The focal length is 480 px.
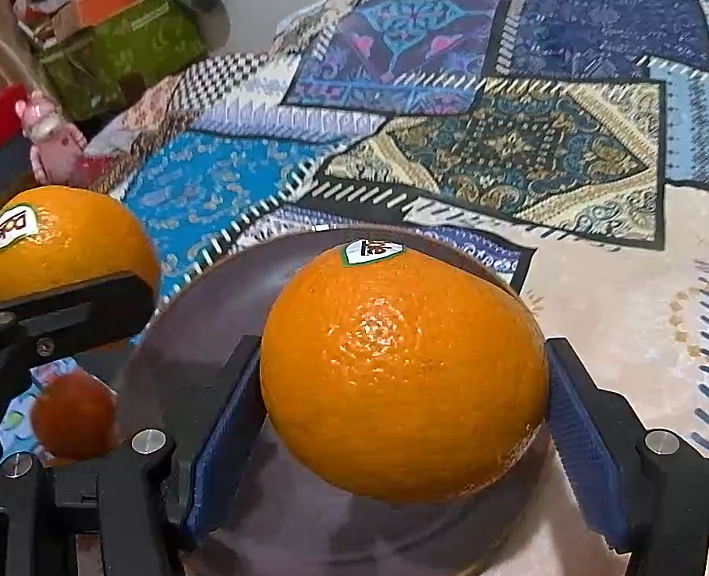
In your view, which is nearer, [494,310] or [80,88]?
[494,310]

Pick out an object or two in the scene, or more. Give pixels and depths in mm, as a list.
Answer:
- patchwork quilt (533, 149): 338 mm

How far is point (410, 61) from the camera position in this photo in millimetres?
436

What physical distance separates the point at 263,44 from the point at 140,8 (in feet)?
1.524

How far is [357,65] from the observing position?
1.506ft

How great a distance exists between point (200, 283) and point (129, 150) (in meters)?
0.803

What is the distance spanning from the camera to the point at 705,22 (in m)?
0.327

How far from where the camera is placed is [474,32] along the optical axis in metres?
0.414

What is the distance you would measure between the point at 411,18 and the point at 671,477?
50.9cm

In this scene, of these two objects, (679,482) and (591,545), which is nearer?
(679,482)

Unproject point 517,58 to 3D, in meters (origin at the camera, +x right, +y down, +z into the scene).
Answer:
(0.149, -0.210, 0.390)

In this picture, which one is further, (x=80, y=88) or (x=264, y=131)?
(x=80, y=88)

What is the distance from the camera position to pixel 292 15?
2.268ft

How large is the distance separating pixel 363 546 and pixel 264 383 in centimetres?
10.3

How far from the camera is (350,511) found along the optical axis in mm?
178

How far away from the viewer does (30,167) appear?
87.4cm

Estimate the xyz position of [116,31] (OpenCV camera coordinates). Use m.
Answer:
(-0.752, -0.748, 1.192)

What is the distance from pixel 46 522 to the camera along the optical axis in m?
0.062
